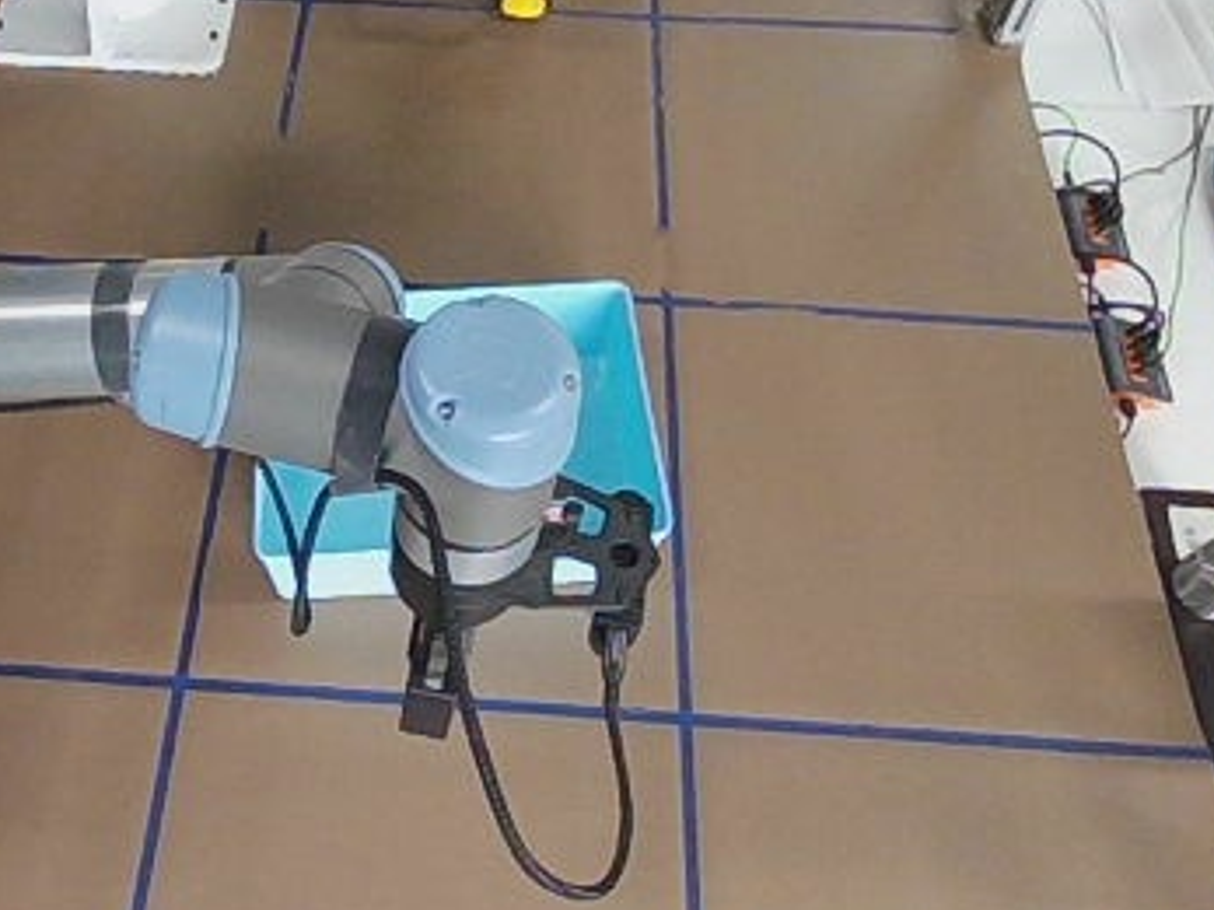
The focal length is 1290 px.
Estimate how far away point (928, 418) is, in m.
1.164
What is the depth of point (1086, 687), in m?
1.020
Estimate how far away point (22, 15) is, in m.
1.445
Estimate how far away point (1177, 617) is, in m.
1.066
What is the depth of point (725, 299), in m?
1.237
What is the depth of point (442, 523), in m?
0.584
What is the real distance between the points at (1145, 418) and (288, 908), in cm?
93.8
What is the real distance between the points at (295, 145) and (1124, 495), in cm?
84.7
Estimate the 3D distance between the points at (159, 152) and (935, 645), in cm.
87.0
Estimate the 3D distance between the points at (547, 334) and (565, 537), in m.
0.156
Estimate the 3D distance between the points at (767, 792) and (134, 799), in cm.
47.8
